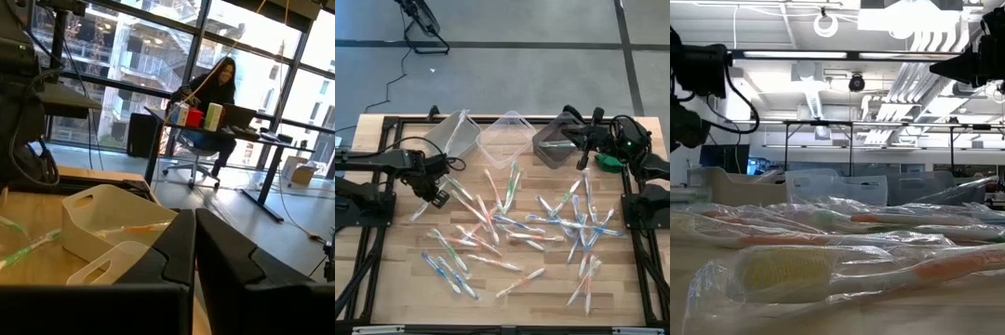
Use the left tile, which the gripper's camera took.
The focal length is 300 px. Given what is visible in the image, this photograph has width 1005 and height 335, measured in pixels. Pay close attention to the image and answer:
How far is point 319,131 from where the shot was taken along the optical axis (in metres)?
4.579

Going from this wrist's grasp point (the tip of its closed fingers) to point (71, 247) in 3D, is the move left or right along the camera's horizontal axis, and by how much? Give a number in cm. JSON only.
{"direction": "left", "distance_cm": 17.1}

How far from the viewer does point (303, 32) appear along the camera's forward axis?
3.879m

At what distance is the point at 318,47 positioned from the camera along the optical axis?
407.2 cm

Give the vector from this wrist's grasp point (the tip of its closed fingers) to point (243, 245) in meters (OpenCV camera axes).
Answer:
(0.007, 0.001, -0.035)

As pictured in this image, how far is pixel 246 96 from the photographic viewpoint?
3992 mm

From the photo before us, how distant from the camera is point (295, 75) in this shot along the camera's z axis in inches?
161.08

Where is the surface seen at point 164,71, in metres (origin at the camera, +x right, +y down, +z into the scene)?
(-0.039, -1.156, 3.609)

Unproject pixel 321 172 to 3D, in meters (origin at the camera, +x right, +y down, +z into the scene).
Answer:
(2.521, 0.083, 4.896)

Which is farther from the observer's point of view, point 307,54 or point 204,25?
point 307,54

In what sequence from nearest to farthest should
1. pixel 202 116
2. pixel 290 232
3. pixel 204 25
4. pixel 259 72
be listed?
pixel 202 116 < pixel 290 232 < pixel 204 25 < pixel 259 72

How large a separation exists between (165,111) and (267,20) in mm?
2079

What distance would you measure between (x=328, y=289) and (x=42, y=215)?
2.051ft

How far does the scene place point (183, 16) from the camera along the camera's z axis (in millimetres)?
3441

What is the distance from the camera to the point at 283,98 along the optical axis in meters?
4.132

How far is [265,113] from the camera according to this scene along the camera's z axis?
13.625 feet

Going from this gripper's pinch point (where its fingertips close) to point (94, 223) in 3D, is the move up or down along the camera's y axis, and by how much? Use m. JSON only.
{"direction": "down", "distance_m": 0.092}

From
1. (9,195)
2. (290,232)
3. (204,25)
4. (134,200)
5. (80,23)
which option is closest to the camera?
(134,200)

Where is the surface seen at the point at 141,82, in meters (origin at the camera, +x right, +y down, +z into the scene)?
(-0.315, -1.013, 3.581)

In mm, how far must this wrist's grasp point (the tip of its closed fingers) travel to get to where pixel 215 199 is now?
3224

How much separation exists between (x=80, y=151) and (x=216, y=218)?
3.656 m

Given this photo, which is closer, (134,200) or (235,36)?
(134,200)

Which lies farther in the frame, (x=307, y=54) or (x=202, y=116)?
(x=307, y=54)

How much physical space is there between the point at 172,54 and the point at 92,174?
3.067 meters

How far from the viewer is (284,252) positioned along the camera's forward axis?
8.190 ft

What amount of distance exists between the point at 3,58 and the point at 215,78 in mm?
2487

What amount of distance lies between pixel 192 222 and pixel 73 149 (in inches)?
145.50
